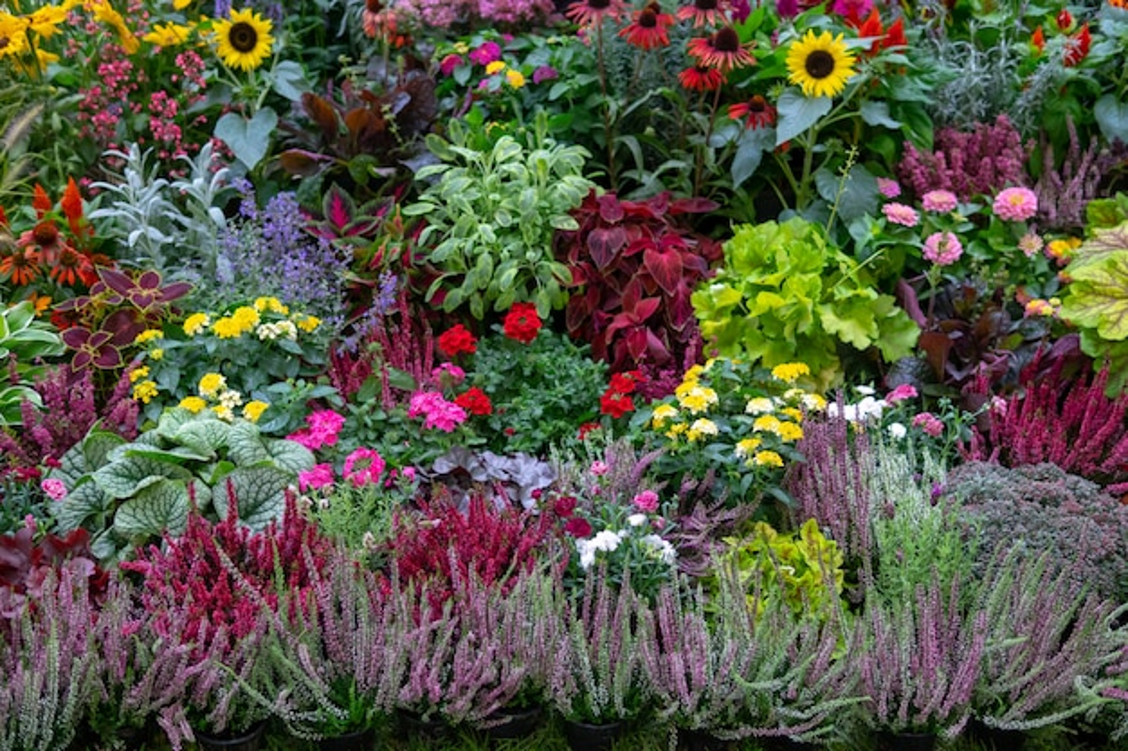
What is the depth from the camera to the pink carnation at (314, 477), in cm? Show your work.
Opposite edges: (297, 480), (334, 474)
True span across the line of sight ≈ 10.3 cm
Apparent span = √((334 − 297)² + (480 − 474)²) = 37 px
Focal length ≈ 1230 px
Depth = focal length × true span / apparent span = 1230 × 10.3 / 37 = 342.4 cm
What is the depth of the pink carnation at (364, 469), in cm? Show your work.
Opposite edges: (343, 466), (385, 466)
True span across the line of sight ≈ 12.0 cm
Apparent span = 385 − 343 = 42 px
Depth = focal length × true span / apparent span = 1230 × 12.0 / 42 = 351.4 cm
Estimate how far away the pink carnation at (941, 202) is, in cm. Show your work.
Opposite edges: (921, 201), (958, 201)
True span across the line of sight ≈ 13.1 cm
Apparent span = 958 − 921 = 37 px
Depth = focal length × true span / apparent span = 1230 × 13.1 / 37 = 435.5 cm
